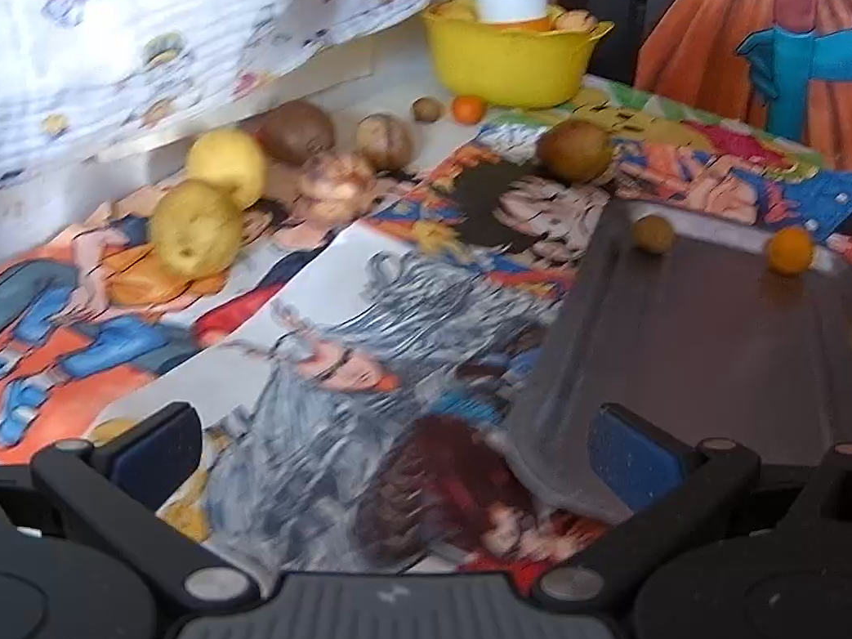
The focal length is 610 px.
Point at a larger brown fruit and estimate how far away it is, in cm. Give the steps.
Position in the image: (573, 150)
Edges: (545, 133), (607, 170)
Span in pixels = sqrt((607 - 545)^2 + (170 - 133)^2) = 72 px
Real span ≈ 5.9 cm
Depth = focal length * real span / span in pixels = 610 * 5.9 / 72 = 50.0 cm
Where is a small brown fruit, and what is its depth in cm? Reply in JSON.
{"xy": [650, 234], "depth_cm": 38.5}
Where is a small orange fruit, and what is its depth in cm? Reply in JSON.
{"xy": [789, 249], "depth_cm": 36.0}
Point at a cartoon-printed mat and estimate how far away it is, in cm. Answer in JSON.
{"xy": [308, 348], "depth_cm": 28.7}
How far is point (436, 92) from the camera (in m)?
0.674
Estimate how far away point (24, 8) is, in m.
0.237
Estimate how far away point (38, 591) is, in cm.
5.1
